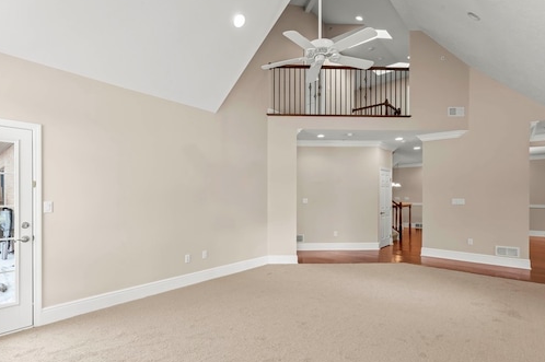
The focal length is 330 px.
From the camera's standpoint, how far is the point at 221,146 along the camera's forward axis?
17.6 feet

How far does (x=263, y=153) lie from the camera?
618cm

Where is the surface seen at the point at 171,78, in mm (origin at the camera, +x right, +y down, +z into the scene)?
(-1336, -1340, 4318)

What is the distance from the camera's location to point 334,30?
9274 millimetres

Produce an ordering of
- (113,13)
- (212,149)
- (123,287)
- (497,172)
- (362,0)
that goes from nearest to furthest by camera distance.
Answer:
1. (113,13)
2. (123,287)
3. (212,149)
4. (497,172)
5. (362,0)

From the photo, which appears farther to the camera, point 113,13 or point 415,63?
point 415,63

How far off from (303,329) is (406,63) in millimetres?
10108

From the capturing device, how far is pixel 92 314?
139 inches

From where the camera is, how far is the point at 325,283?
4872mm

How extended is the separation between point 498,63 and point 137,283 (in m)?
6.47

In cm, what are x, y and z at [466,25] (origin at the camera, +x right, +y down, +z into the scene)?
(291, -232, 512)

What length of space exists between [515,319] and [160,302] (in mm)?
4060

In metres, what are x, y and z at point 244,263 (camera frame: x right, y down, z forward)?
(-0.50, 1.46, 5.67)

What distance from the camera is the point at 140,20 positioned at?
140 inches

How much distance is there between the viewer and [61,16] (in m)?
3.10

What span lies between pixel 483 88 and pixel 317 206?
4.12m

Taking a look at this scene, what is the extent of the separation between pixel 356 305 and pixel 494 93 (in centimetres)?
515

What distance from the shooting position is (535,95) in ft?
18.8

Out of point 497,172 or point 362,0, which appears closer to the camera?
point 497,172

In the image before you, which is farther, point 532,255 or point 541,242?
point 541,242

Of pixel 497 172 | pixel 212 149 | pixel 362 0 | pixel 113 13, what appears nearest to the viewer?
pixel 113 13

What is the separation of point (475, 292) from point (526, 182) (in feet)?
9.56

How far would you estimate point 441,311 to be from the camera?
12.2 ft
